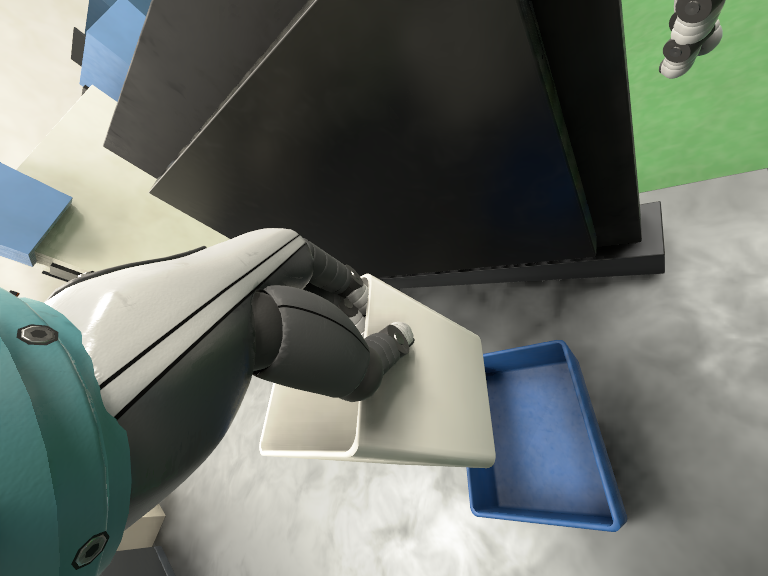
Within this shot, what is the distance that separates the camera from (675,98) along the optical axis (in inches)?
53.23

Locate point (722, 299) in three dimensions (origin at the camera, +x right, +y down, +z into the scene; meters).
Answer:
(0.386, 0.013, 0.343)

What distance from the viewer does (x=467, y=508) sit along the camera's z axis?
409 mm

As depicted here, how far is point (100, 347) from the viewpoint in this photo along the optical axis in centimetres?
4.9

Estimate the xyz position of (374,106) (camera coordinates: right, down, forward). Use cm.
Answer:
(-0.8, -15.0, 24.8)

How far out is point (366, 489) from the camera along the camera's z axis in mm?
514

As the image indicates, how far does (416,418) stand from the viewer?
166mm

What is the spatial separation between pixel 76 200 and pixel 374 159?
2927 millimetres

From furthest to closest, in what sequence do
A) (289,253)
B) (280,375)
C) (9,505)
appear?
1. (289,253)
2. (280,375)
3. (9,505)

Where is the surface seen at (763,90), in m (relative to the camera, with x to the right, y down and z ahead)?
(1.456, -0.758, 1.154)

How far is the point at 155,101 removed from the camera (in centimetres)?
37.1

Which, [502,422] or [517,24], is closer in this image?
[517,24]

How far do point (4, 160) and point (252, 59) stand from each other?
4.864 metres

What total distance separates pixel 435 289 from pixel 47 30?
5584 mm

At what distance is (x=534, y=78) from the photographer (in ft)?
0.651

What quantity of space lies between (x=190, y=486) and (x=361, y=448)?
3.371 feet

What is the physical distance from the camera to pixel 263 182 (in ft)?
1.280

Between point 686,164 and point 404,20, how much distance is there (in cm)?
161.0

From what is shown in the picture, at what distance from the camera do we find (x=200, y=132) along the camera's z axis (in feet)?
1.097

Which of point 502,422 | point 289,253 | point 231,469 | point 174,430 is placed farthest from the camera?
point 231,469

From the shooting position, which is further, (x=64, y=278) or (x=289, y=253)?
(x=64, y=278)

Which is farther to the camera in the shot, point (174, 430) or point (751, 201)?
point (751, 201)

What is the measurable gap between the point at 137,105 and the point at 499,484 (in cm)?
67.9
